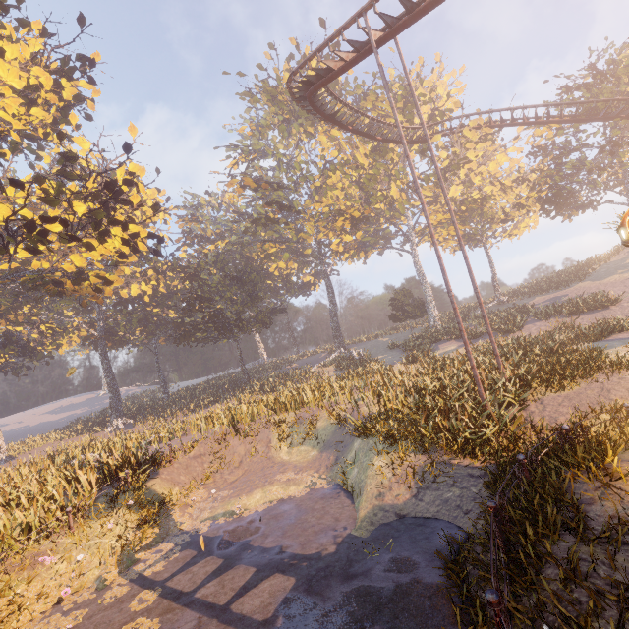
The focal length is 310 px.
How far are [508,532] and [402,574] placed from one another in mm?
2225

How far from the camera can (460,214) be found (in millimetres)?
38406

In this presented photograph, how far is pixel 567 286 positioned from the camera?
35875mm

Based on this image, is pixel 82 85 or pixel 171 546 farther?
pixel 82 85

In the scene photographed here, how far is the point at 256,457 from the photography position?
14953mm

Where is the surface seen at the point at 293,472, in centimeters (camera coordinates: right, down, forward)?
(-84, 625, 1245)

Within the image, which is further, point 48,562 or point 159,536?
point 159,536

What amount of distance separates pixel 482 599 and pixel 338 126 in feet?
92.4

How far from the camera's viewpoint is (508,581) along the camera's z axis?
4.68 m

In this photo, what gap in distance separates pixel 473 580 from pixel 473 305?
47.0 m

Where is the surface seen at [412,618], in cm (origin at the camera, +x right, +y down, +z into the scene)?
(160, 499, 516)

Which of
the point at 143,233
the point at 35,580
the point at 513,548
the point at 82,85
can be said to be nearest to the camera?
the point at 513,548

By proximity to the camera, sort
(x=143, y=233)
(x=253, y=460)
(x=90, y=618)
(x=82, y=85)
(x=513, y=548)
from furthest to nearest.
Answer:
(x=82, y=85), (x=143, y=233), (x=253, y=460), (x=90, y=618), (x=513, y=548)

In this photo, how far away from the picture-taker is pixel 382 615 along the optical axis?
5352mm

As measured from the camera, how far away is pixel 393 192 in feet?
119

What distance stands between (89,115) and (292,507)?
31.4 m

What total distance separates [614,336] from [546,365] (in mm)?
7111

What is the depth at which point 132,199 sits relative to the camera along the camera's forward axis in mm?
19469

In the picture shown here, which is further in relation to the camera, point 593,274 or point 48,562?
point 593,274

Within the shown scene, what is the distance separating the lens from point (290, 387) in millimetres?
30531

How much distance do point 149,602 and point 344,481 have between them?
617 cm

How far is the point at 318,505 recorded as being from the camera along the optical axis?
9852 mm

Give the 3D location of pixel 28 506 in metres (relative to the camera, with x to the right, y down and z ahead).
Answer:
(-10.70, 7.20, 11.79)
